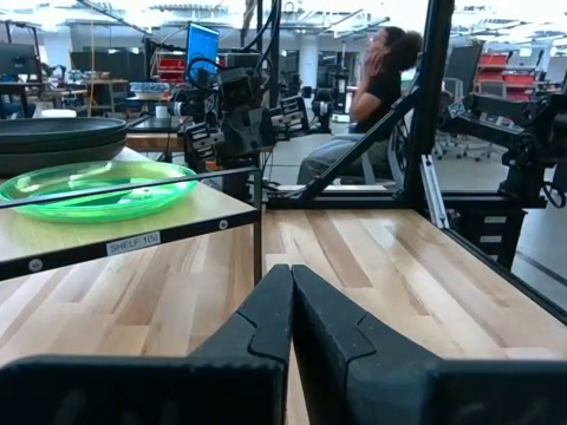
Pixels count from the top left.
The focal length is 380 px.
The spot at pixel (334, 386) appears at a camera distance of 6.6 centimetres.
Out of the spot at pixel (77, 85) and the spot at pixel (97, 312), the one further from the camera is the spot at pixel (77, 85).
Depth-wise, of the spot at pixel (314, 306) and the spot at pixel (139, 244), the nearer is the spot at pixel (314, 306).
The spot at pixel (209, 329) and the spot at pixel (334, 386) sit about 35.9 centimetres from each other.
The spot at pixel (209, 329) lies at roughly 40.1 centimetres from the camera.
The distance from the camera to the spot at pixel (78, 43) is 474.3 centimetres.
